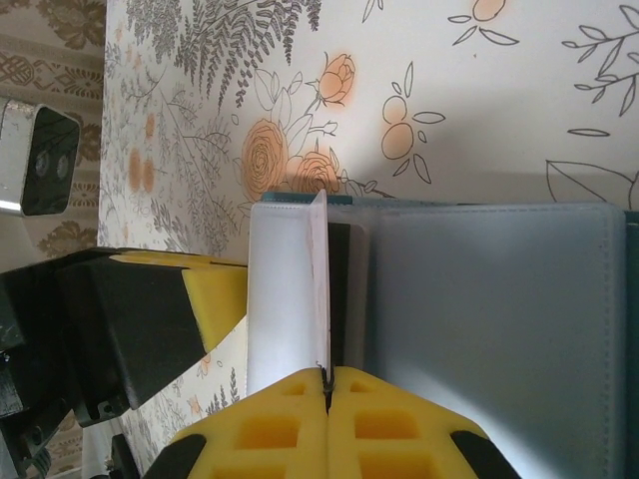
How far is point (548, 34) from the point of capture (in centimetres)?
8.8

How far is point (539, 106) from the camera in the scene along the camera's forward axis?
3.56 inches

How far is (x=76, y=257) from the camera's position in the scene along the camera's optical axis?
0.537ft

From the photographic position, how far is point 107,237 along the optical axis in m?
0.437

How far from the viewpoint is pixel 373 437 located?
71 millimetres

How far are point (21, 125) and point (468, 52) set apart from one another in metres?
0.150

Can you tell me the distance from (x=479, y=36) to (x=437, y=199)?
0.044 meters

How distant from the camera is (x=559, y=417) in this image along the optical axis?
8.2 cm

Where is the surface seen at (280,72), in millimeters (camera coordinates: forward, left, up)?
(170, 19, 73)

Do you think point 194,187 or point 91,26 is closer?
point 194,187

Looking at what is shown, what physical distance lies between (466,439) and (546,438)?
3.9 cm

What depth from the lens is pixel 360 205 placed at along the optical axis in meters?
0.133

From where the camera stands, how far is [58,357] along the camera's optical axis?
5.63 inches

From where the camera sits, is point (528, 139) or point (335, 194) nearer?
point (528, 139)

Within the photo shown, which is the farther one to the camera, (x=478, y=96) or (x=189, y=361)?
(x=189, y=361)

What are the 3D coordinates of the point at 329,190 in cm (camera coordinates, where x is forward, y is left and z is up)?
(14.8, -0.3, 1.9)

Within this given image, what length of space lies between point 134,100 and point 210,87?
15.8cm

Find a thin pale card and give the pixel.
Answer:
(319, 289)
